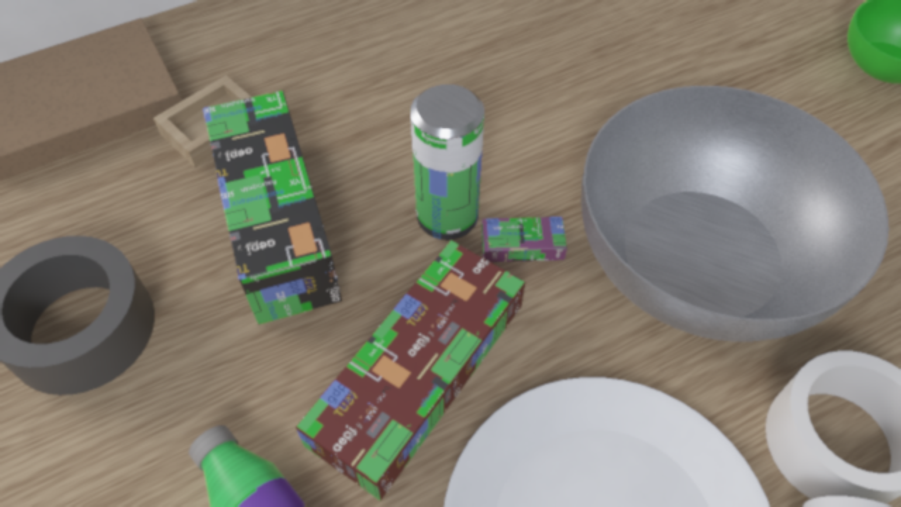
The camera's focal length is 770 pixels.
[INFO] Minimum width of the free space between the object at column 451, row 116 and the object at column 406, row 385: 2.3 cm
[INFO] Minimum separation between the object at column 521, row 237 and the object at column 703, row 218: 2.3 cm
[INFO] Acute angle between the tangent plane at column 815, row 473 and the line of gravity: 0°
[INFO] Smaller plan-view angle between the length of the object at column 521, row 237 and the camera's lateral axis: 2°
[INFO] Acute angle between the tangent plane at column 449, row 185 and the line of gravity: 0°
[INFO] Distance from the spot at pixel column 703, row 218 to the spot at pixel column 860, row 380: 18.0 cm
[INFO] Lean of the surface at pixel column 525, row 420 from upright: 68°
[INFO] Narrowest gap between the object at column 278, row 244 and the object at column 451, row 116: 7.9 cm
